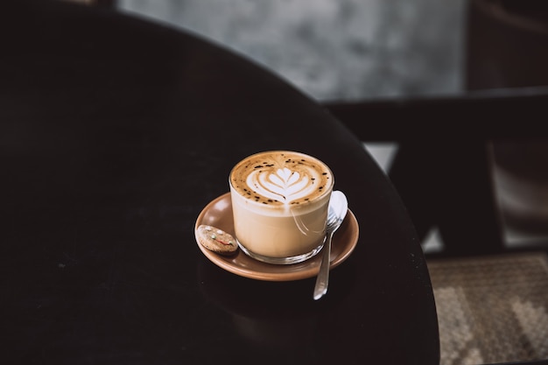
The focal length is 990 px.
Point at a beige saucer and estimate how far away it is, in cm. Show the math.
Location: (268, 270)
Edge pixels: (196, 236), (348, 256)
Size in the image = √((348 − 196)² + (256 − 236)²) = 153 px
Real size ≈ 13.6 cm
Depth = focal length × real size / size in the image = 990 × 13.6 / 153 = 88.0 cm
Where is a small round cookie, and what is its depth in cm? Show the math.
Location: (216, 240)
Edge pixels: (197, 230), (235, 249)
Size in the image = √((235 − 197)² + (249 − 230)²) = 42 px
Real size ≈ 3.8 cm
Depth = focal length × real size / size in the image = 990 × 3.8 / 42 = 89.6 cm
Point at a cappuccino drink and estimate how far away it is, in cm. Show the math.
Location: (280, 205)
Edge pixels: (280, 263), (281, 150)
Size in the image = √((281 − 280)² + (263 − 150)²) = 113 px
Real size ≈ 9.9 cm
Depth = focal length × real size / size in the image = 990 × 9.9 / 113 = 86.7 cm
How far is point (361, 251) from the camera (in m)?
0.891
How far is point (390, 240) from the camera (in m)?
0.905
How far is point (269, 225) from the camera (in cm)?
85.8
